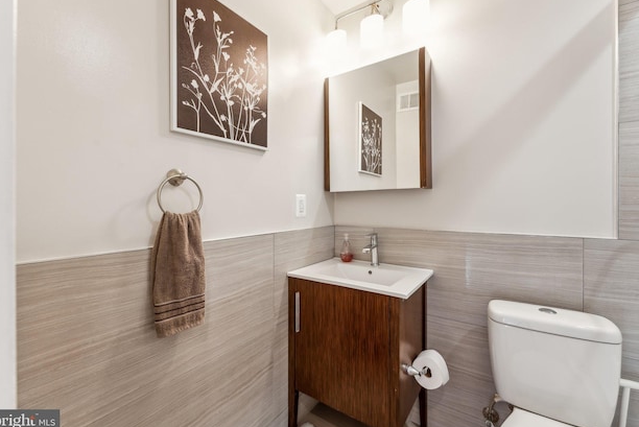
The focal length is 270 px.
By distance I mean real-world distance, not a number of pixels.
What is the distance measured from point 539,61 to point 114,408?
203cm

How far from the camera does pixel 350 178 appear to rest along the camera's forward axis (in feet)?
5.30

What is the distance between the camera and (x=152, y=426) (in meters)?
0.87

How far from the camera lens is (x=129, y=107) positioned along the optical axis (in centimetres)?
81

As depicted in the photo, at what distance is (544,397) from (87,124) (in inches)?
69.5

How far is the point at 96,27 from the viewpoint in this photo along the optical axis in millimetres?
735

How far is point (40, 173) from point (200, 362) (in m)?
0.78

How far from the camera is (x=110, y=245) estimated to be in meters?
0.77

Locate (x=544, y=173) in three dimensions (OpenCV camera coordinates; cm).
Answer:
(98, -17, 115)

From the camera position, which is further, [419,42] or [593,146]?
[419,42]

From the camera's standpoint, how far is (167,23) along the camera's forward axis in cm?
88

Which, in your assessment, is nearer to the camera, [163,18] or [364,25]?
[163,18]

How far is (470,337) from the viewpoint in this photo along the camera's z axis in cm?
130

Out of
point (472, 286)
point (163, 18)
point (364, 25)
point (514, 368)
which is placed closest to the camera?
point (163, 18)

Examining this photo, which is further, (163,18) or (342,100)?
(342,100)

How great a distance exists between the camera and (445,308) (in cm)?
136

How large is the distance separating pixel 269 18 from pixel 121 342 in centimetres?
144

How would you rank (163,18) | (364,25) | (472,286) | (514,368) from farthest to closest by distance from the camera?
(364,25) → (472,286) → (514,368) → (163,18)

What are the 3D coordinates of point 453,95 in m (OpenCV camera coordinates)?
(0.70, -0.61, 1.36)

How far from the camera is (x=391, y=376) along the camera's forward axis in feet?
3.62

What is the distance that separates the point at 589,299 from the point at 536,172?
0.55 meters

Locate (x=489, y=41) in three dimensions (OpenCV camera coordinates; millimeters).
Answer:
(819, -831, 1262)

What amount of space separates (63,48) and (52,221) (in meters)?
0.45
